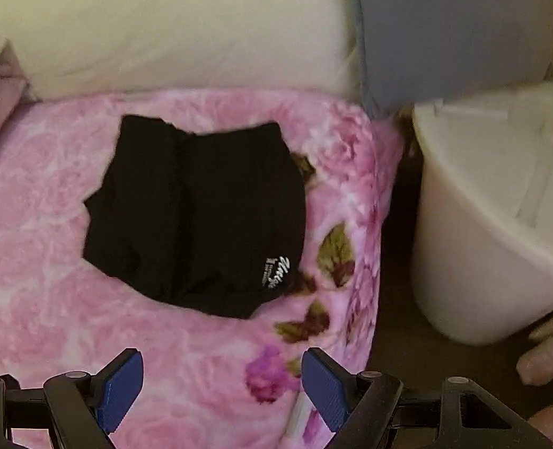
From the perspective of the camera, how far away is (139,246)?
50.6cm

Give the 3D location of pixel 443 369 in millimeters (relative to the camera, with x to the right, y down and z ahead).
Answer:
(409, 331, 843)

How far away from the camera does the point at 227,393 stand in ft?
1.33

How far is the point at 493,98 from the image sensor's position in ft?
1.85

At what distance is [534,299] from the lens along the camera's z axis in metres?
0.53

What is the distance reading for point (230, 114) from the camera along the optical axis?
24.72 inches

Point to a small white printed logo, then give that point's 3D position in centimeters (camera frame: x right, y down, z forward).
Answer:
(277, 272), at (0.1, 5.6, 45.9)

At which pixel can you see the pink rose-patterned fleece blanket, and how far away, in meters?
[34,318], 0.506 meters

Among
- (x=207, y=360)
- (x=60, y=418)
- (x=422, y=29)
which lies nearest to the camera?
(x=60, y=418)

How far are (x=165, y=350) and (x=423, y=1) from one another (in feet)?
1.91

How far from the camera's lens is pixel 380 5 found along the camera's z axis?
0.48 meters

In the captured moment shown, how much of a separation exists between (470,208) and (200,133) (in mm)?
417

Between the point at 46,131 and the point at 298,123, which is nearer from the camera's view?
the point at 298,123

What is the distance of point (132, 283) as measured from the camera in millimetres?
495

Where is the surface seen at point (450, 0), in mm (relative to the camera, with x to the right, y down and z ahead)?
(261, -325, 467)

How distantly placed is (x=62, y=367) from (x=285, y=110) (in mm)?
505

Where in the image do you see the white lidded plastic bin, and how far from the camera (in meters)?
(527, 222), 0.453 meters

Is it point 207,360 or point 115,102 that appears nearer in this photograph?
point 207,360

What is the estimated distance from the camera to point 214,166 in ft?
1.83

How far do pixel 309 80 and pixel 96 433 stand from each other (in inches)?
24.75
